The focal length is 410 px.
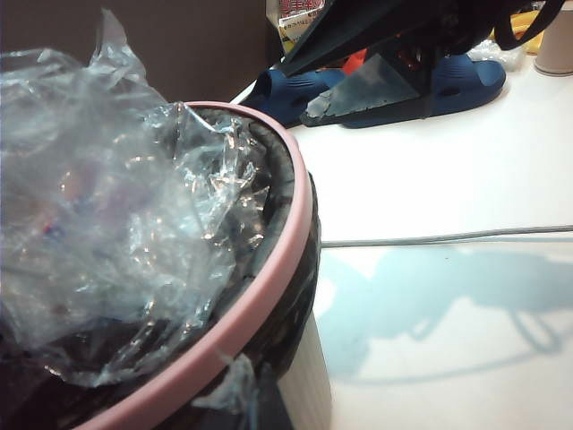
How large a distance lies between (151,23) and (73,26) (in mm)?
127

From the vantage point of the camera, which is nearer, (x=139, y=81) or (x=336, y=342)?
(x=139, y=81)

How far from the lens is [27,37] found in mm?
514

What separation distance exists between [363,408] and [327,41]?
314 mm

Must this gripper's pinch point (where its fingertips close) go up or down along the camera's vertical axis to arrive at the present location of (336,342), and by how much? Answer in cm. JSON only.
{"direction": "down", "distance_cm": 9.4}

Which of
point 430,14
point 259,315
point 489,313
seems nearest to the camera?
point 259,315

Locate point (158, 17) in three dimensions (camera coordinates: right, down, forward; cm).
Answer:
(-21.7, -31.9, 65.5)

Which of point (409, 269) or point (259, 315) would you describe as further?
point (409, 269)

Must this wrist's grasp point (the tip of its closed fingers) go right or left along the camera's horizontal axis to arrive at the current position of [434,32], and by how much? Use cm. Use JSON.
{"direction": "right", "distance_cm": 8.7}

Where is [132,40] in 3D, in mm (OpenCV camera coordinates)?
(-249, -270, 629)

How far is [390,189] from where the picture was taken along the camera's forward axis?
57.5 cm

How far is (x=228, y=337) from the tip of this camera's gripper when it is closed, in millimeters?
52

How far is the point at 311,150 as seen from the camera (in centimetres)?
69.1

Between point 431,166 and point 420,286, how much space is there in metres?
0.21

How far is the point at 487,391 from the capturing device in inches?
14.10

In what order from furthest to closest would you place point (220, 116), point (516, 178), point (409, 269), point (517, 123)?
point (517, 123) → point (516, 178) → point (409, 269) → point (220, 116)

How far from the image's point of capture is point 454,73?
2.180ft

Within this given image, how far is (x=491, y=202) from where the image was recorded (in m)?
0.51

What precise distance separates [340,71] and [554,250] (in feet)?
1.60

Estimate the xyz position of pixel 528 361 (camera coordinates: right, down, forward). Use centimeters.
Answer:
(21.1, 13.1, 36.8)

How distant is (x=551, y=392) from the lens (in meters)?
0.34

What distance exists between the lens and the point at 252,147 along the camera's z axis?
0.726ft

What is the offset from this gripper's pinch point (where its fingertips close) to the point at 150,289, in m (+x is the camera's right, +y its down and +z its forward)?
(-0.051, -0.007, 0.077)

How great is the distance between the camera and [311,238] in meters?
0.18

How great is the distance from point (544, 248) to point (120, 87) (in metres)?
0.45

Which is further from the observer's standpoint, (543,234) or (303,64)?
(543,234)

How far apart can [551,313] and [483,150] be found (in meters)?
0.27
